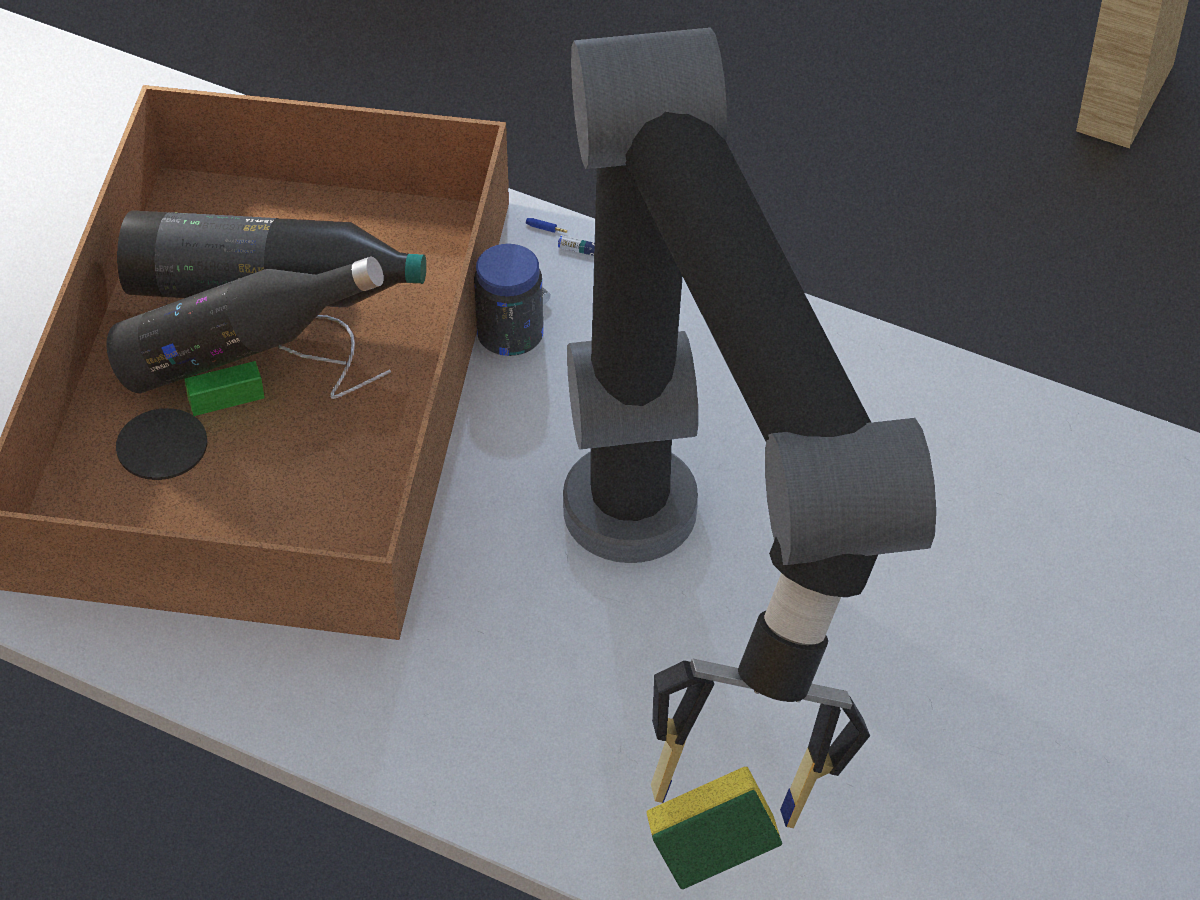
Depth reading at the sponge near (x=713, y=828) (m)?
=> 1.97 meters
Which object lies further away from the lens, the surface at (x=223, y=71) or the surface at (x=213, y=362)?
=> the surface at (x=223, y=71)
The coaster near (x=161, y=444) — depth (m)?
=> 2.51 meters
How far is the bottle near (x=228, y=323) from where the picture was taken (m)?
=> 2.44 meters
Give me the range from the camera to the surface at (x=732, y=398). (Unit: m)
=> 2.56 meters
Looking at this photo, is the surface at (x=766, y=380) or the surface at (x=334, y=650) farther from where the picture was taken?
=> the surface at (x=334, y=650)
